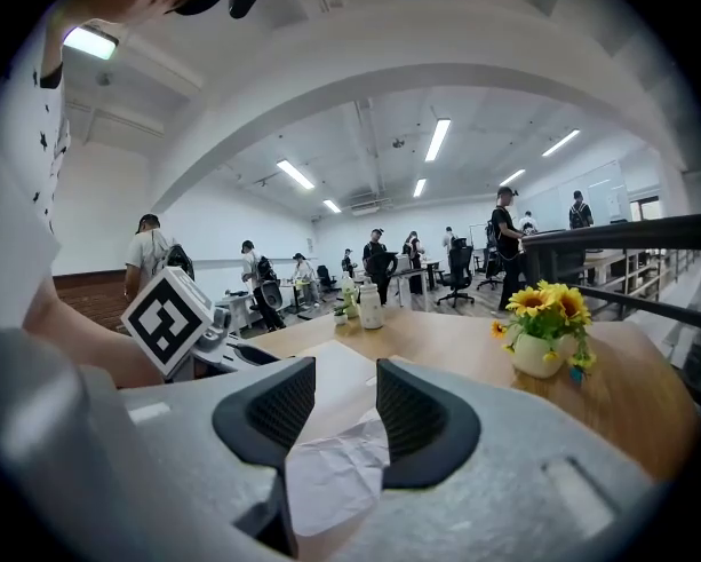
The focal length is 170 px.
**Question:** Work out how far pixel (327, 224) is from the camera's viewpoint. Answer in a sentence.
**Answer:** The camera is 19 feet from pixel (327, 224).

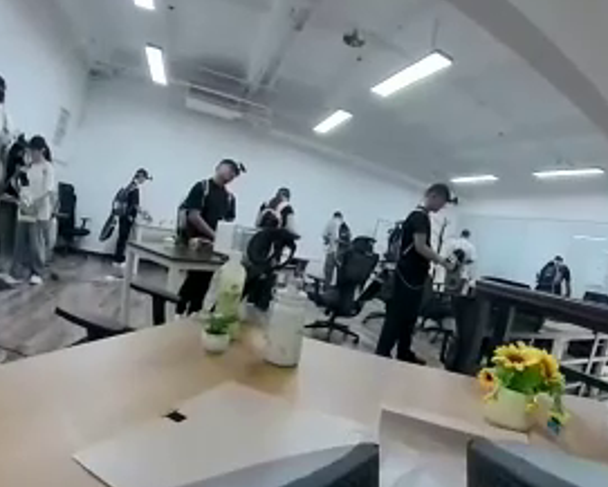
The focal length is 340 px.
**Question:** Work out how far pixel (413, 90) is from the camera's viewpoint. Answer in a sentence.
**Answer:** The camera is 15 feet from pixel (413, 90).

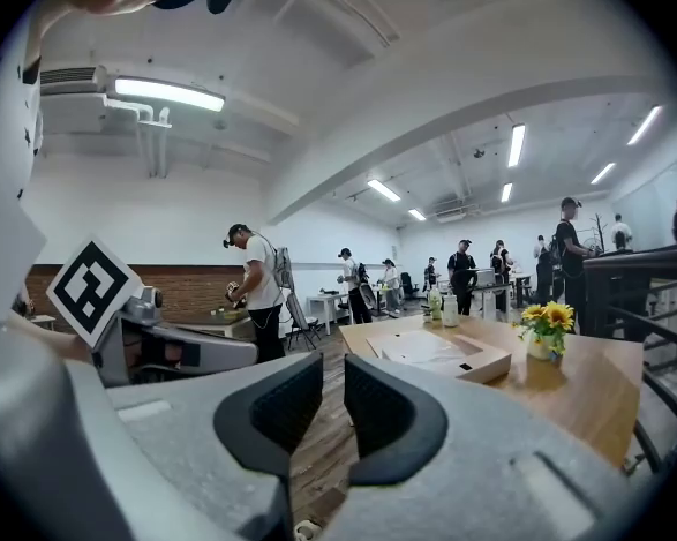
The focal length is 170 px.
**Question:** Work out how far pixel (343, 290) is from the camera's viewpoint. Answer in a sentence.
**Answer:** The camera is 15 feet from pixel (343, 290).

